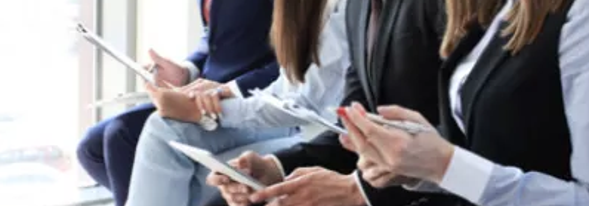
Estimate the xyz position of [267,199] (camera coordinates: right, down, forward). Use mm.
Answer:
(-51, 181, 2268)

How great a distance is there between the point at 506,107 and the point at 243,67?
1426mm

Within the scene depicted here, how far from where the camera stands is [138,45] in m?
4.47

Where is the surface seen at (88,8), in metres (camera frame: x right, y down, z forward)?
(-0.77, -0.35, 4.54)

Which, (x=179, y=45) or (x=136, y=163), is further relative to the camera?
(x=179, y=45)

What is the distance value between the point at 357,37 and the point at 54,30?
227 centimetres

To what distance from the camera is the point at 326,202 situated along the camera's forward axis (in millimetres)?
2193

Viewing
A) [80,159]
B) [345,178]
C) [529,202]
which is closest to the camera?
[529,202]

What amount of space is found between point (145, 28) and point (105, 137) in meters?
1.34

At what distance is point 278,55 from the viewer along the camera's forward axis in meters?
2.72

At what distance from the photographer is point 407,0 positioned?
2.26 meters

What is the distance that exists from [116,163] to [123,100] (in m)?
0.20

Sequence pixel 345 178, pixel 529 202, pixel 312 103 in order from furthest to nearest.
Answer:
pixel 312 103, pixel 345 178, pixel 529 202

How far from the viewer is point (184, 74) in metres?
3.25

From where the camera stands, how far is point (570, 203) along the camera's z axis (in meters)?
1.66

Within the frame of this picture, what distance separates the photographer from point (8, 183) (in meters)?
4.46

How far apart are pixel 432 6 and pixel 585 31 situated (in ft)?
1.72

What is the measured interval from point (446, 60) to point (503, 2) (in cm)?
13

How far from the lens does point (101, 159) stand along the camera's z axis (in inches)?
128

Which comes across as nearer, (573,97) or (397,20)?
(573,97)

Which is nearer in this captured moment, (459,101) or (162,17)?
(459,101)

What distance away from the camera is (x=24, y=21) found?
441 cm

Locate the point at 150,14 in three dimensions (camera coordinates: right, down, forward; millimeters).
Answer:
(-524, -323, 4397)
